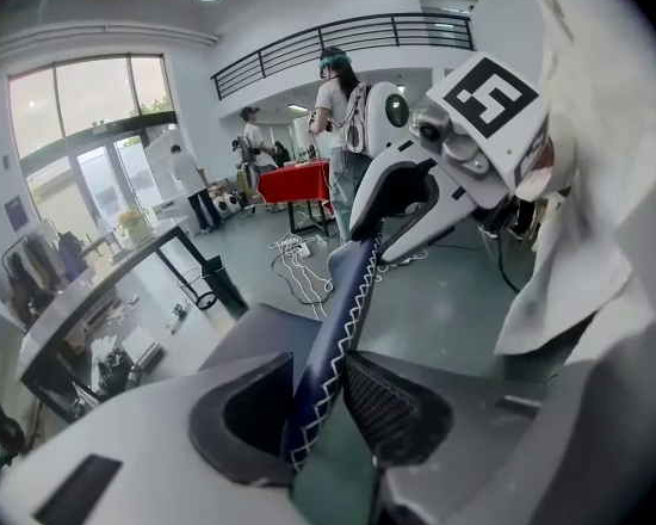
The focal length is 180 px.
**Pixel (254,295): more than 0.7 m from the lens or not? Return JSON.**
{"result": true}

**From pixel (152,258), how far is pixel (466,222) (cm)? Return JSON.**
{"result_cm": 481.0}

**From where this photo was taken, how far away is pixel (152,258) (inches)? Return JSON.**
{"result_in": 92.2}

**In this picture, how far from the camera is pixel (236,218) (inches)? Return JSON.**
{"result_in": 121.5}

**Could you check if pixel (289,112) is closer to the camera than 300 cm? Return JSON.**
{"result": false}

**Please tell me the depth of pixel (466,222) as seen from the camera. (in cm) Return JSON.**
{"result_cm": 189.6}

